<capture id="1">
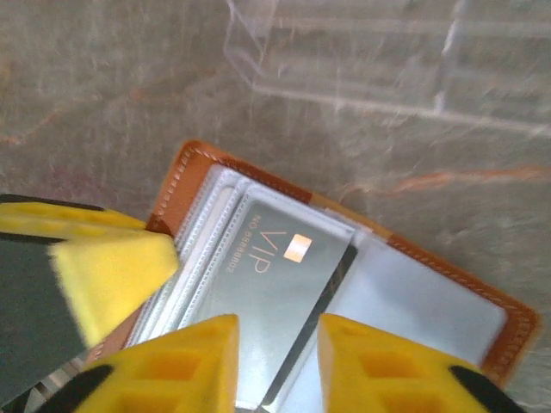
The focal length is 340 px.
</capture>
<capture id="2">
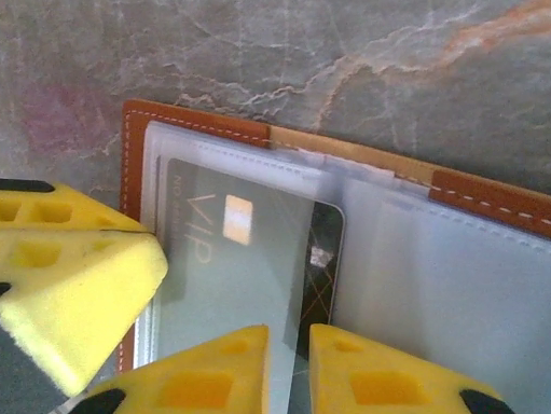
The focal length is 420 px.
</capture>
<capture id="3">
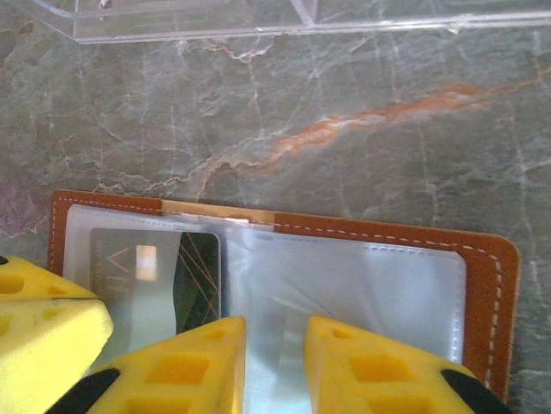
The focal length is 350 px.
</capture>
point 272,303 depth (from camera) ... 99 mm.
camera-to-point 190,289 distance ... 107 mm.
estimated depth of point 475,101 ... 77 mm.
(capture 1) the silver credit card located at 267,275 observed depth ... 134 mm.
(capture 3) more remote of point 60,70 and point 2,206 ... Point 2,206.
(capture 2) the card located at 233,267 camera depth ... 114 mm.
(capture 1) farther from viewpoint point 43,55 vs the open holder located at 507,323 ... Point 43,55.
